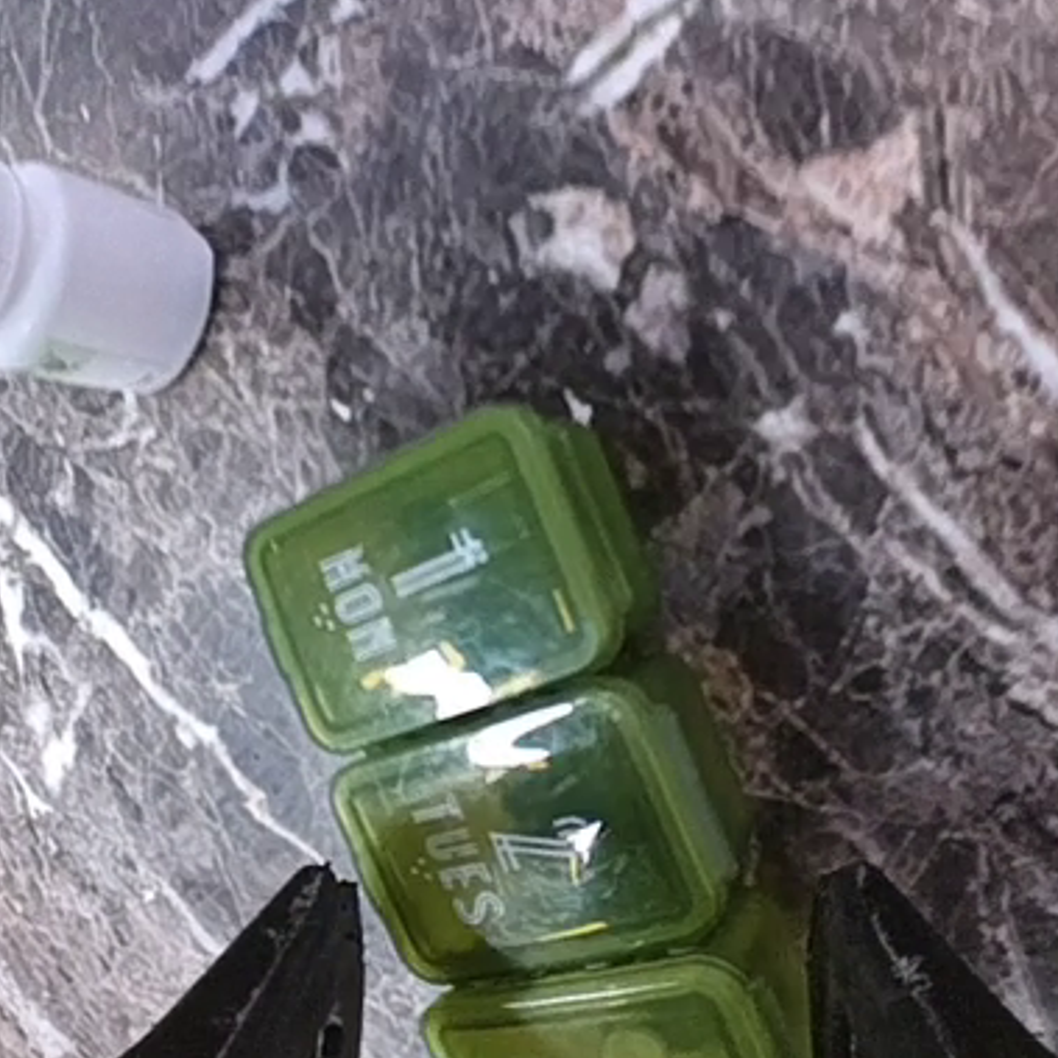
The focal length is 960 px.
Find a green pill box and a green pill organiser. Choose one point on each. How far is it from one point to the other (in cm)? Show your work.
Green pill box: pixel (475, 573), depth ≈ 9.2 cm
Green pill organiser: pixel (710, 1020), depth ≈ 8.0 cm
Gap across the image ≈ 4.9 cm
Depth gap = 9.2 - 8.0 = 1.2 cm
Total distance = √(gap across the image² + depth gap²) = √(4.9² + 1.2²) = 5.0 cm
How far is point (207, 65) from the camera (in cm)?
14.4
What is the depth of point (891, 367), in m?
0.10
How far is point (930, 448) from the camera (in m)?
0.10
